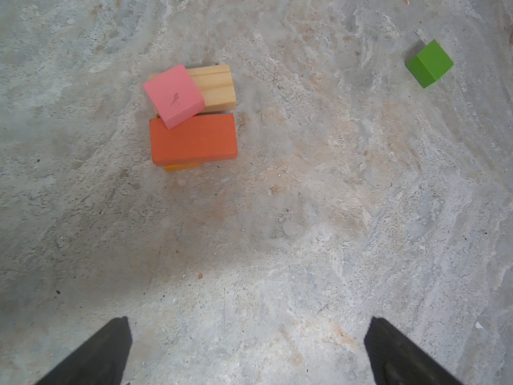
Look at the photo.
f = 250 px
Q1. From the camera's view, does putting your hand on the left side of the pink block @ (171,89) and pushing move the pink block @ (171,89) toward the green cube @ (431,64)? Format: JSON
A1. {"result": "yes"}

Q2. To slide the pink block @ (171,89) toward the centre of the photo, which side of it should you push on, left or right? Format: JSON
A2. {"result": "left"}

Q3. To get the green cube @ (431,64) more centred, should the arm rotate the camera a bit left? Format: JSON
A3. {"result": "no"}

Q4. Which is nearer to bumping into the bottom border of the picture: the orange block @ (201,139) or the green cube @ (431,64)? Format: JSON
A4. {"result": "the orange block"}

